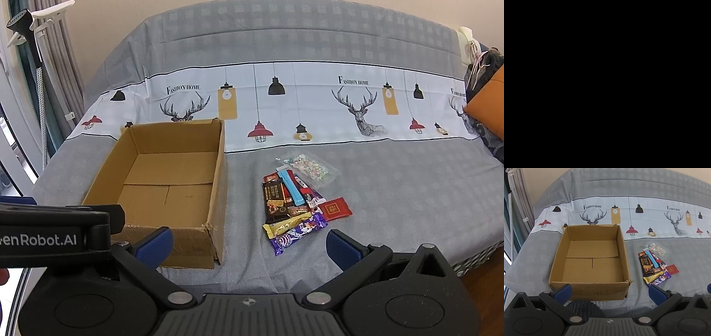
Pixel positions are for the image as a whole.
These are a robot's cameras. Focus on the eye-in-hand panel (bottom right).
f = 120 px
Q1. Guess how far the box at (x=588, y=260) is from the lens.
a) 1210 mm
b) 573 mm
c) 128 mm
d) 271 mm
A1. b

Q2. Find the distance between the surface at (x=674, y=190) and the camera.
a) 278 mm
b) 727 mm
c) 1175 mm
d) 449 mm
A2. b

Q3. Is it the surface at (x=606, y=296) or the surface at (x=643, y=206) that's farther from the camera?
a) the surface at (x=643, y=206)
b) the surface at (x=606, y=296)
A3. a

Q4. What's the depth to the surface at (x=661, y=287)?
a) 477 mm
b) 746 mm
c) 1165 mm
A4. a

